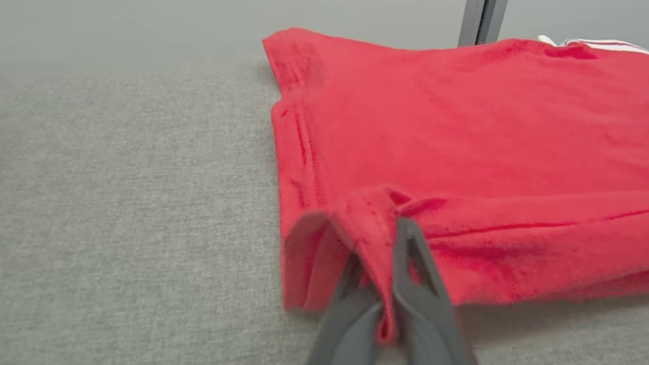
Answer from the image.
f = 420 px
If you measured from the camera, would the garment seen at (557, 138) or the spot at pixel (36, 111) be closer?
The garment seen at (557, 138)

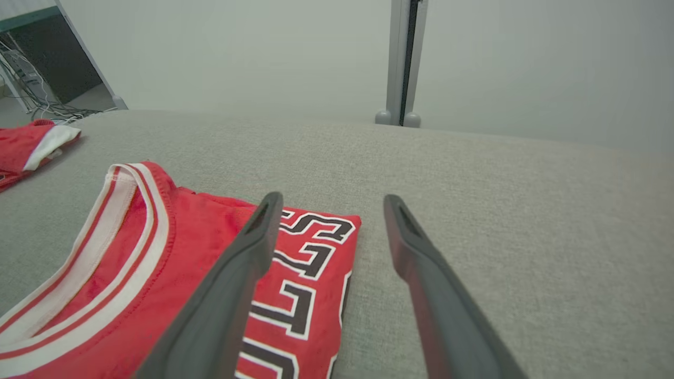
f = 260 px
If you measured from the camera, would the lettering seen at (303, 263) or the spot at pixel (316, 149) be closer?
The lettering seen at (303, 263)

